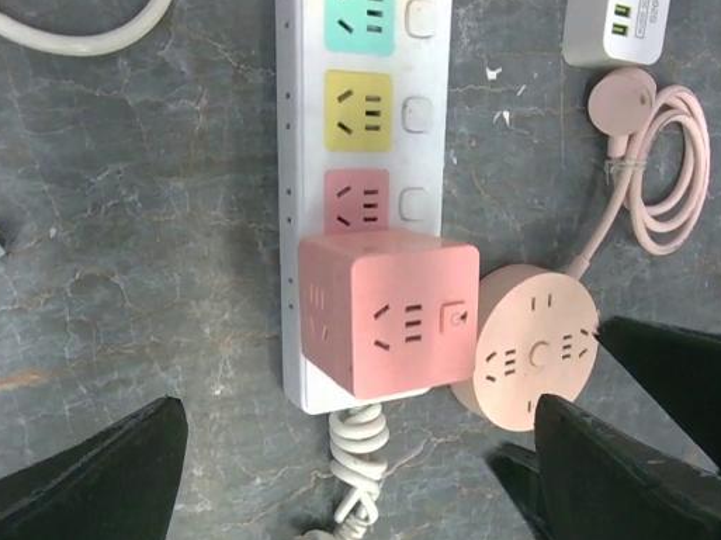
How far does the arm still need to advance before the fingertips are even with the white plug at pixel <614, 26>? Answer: The white plug at pixel <614, 26>: 0.257 m.
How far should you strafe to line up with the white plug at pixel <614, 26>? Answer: Roughly 0.140 m right for the white plug at pixel <614, 26>.
